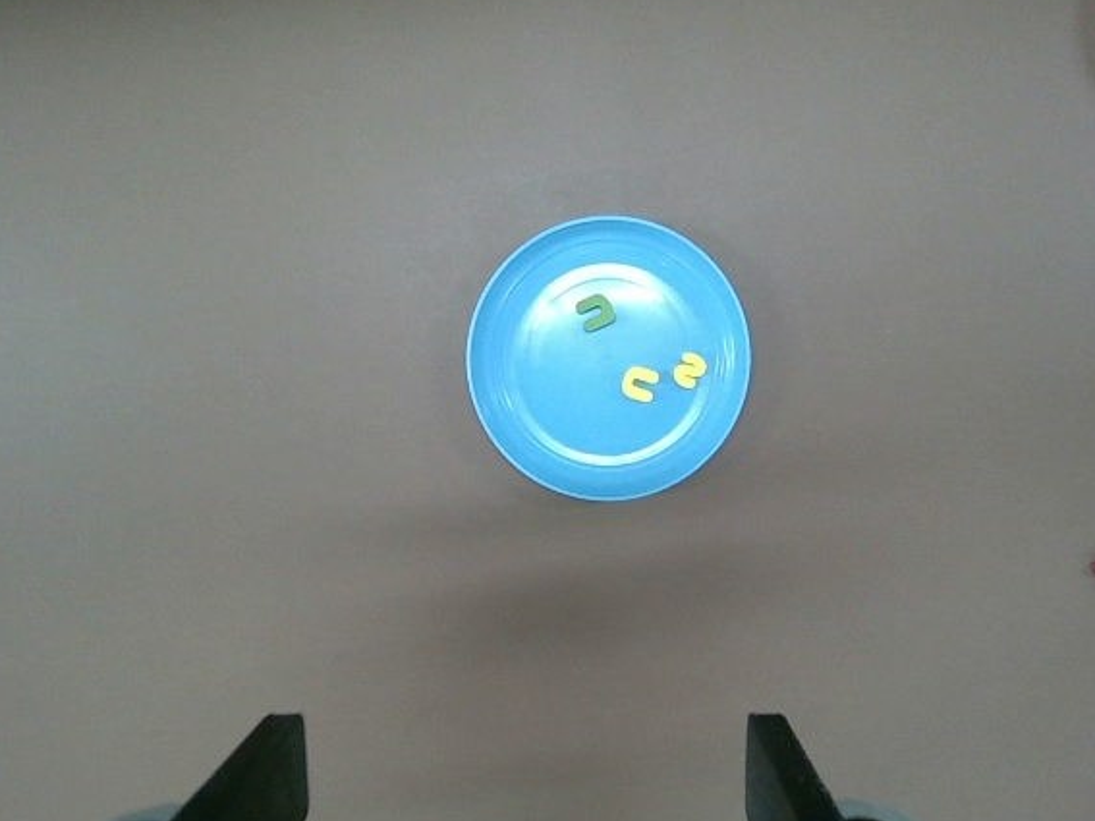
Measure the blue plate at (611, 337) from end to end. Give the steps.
Actual size: about 19.5 cm
Opposite edges: (508, 458), (707, 258)
Apparent size = sqrt((707 - 508)^2 + (458 - 258)^2) = 282 px
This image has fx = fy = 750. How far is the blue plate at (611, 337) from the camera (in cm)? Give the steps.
Depth = focal length * actual size / apparent size = 750 * 19.5 / 282 = 51.9 cm
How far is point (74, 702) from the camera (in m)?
0.587
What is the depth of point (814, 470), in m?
0.554
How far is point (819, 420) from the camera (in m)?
0.549
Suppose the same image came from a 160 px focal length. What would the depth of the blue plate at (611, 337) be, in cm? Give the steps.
Depth = focal length * actual size / apparent size = 160 * 19.5 / 282 = 11.1 cm
